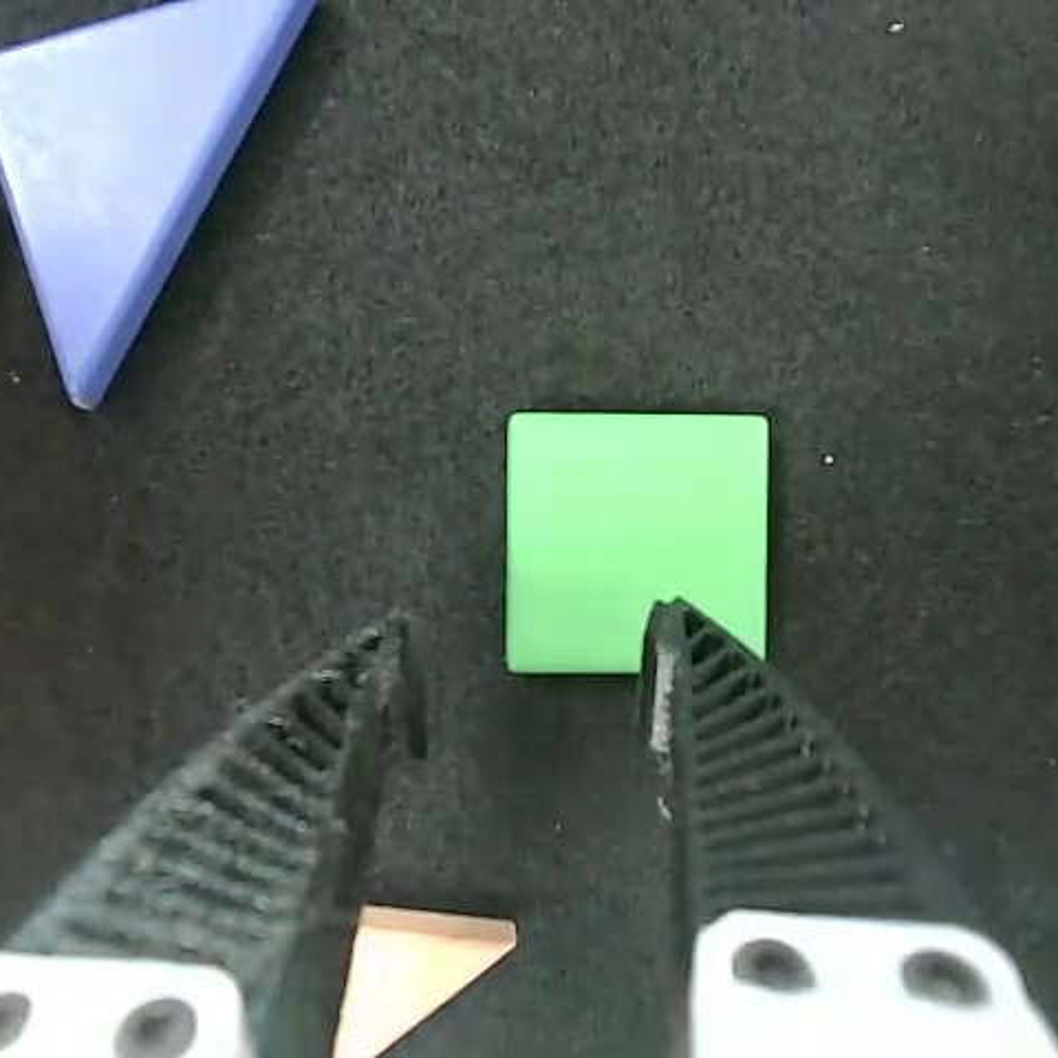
**Question:** If the arm must grab whichever item is horizontally nearer the left edge of the image, which does it take, the blue triangle located at column 115, row 120 or the green square?
**Answer:** the blue triangle

**Question:** If the picture were reflected across its vertical centre line, is the green square then to the left or right of the tan triangle located at column 415, row 957?
**Answer:** left

**Question:** A person stands in front of the camera, facing it. Which of their hands, right or left, is farther from the blue triangle located at column 115, row 120?
**Answer:** left

